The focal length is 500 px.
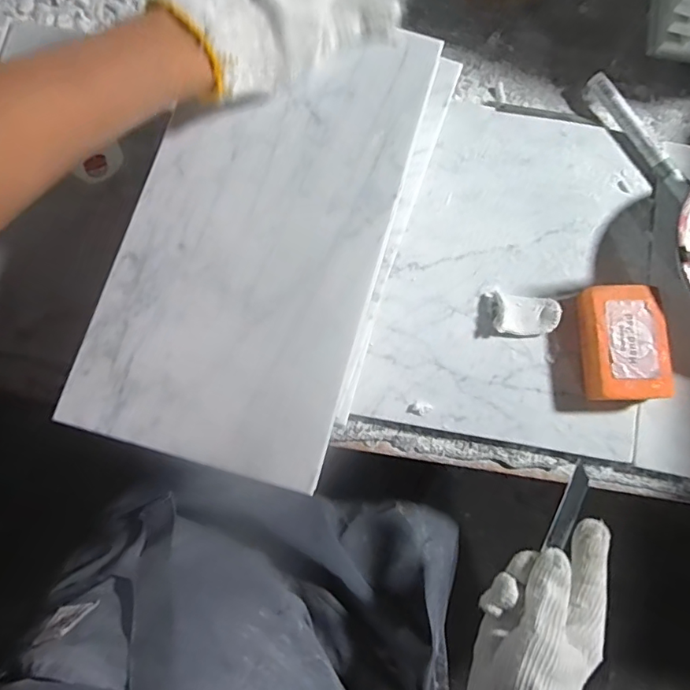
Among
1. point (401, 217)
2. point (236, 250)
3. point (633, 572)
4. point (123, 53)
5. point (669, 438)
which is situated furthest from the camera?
point (633, 572)

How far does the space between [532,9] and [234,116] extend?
14.56 inches

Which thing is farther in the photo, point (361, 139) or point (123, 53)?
point (361, 139)

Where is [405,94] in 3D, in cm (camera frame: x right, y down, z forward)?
(3.9, -16.4, 32.6)

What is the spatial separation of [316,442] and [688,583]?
4.212 feet

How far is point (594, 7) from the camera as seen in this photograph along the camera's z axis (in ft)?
1.660

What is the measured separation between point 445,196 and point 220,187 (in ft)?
0.715

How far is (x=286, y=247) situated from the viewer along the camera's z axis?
303 millimetres

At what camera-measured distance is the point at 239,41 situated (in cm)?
27.9

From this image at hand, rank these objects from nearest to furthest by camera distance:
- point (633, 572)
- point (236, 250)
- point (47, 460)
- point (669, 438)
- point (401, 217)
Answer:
1. point (236, 250)
2. point (401, 217)
3. point (669, 438)
4. point (47, 460)
5. point (633, 572)

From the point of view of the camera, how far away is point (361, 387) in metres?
0.413

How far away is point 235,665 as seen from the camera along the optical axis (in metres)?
0.350

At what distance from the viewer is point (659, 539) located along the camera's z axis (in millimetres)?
1190

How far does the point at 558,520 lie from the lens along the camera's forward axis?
36.5 centimetres

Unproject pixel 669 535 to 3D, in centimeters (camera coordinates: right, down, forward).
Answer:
(76.8, 45.1, 118.4)

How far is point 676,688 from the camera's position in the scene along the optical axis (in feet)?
3.709

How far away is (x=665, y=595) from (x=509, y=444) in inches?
42.96

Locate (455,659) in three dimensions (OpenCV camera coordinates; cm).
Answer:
(11.8, 33.5, 53.2)

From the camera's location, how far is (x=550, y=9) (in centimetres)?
50.2

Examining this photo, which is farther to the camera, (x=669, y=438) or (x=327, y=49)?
(x=669, y=438)

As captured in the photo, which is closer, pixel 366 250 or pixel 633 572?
pixel 366 250

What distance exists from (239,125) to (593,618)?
1.322 ft

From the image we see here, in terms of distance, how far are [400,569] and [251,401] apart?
0.870 feet
